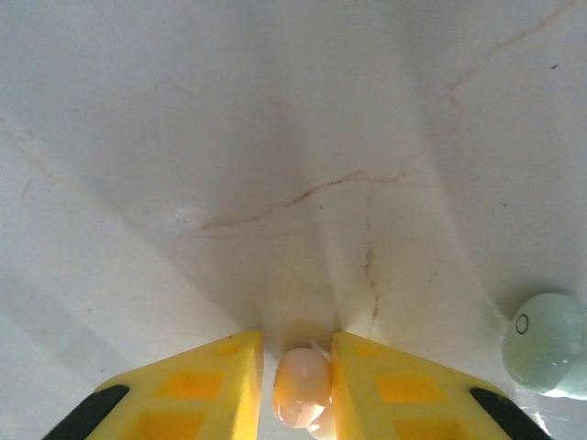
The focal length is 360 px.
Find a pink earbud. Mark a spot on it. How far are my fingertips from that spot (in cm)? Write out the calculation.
Where the fingertips would meet: pixel (296, 349), depth ≈ 9.4 cm
Pink earbud: pixel (303, 385), depth ≈ 8.5 cm
Forward = object depth - fingertip depth = 8.5 - 9.4 = -0.9 cm
Right of the fingertips ≈ 0.1 cm
Down from the fingertips ≈ 0.5 cm
Total distance = sqrt(forward^2 + right^2 + down^2) = sqrt((-0.9)^2 + 0.1^2 + 0.5^2) = 1.0 cm
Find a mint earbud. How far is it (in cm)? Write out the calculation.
Position in the image: (548, 356)
Opposite edges: (544, 293), (544, 394)
Size in pixels = 394 - 293 = 101 px
Actual size ≈ 2.0 cm
Distance = focal length * actual size / size in pixels = 360 * 2.0 / 101 = 7.1 cm
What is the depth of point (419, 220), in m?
0.069
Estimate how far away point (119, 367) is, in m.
0.108
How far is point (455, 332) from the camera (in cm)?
8.2
